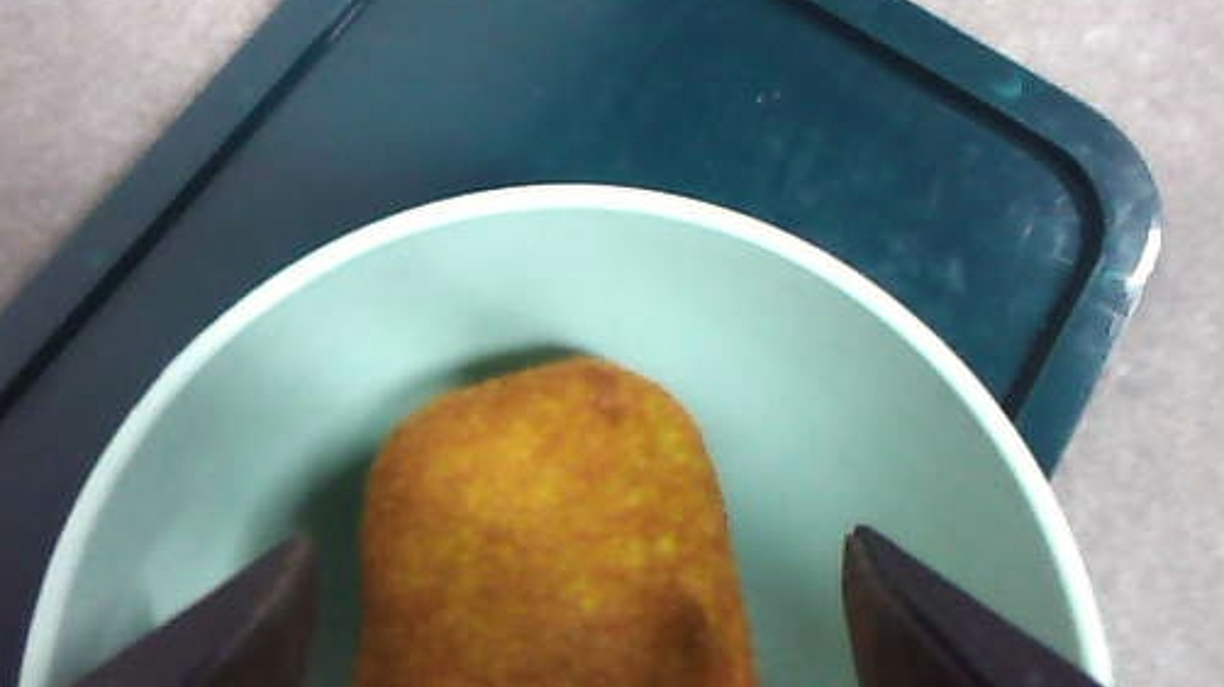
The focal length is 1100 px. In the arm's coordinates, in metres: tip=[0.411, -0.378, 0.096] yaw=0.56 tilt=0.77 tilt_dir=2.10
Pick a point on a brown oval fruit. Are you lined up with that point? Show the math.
Brown oval fruit: at (554, 629)
Spot straight below the gripper: (589, 584)
Gap right in the picture ≈ -0.005 m
Gap up in the picture ≈ -0.005 m
Picture right, in the arm's axes = (cos(yaw), sin(yaw)) = (cos(0.56), sin(0.56)) = (0.847, 0.531)
Picture up, in the arm's axes = (-sin(yaw), cos(yaw)) = (-0.531, 0.847)
Move = gap right * picture right + gap up * picture up = -0.005 * (0.847, 0.531) + (-0.005) * (-0.531, 0.847) = (-0.002, -0.007) m
Target = tip + move = (0.411, -0.378) + (-0.002, -0.007) = (0.409, -0.385) m
Length of the move = sqrt((-0.002)^2 + (-0.007)^2) = 0.007 m
Lined up (within 0.02 m)? 0.007 < 0.02, so yes
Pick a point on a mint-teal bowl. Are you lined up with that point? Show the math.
Mint-teal bowl: at (857, 373)
Spot straight below the gripper: (589, 584)
Gap right in the picture ≈ 0.036 m
Gap up in the picture ≈ 0.028 m
Picture right, in the arm's axes = (cos(yaw), sin(yaw)) = (cos(0.56), sin(0.56)) = (0.847, 0.531)
Picture up, in the arm's axes = (-sin(yaw), cos(yaw)) = (-0.531, 0.847)
Move = gap right * picture right + gap up * picture up = 0.036 * (0.847, 0.531) + 0.028 * (-0.531, 0.847) = (0.016, 0.043) m
Target = tip + move = (0.411, -0.378) + (0.016, 0.043) = (0.427, -0.335) m
Length of the move = sqrt(0.016^2 + 0.043^2) = 0.046 m
Lined up (within 0.02 m)? 0.046 >= 0.02, so no
